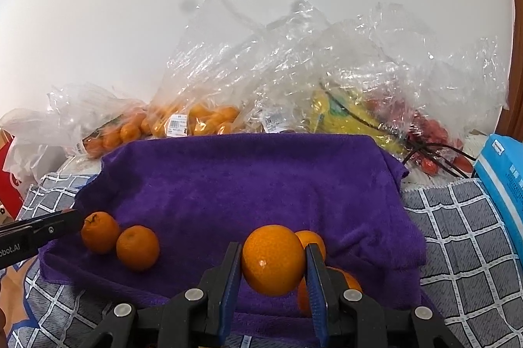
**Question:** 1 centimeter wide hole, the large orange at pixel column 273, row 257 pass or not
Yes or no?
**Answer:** No.

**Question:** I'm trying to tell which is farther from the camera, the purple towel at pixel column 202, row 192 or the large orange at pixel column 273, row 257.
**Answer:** Probably the purple towel.

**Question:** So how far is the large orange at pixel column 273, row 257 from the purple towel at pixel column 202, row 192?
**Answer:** My estimate is 172 millimeters.

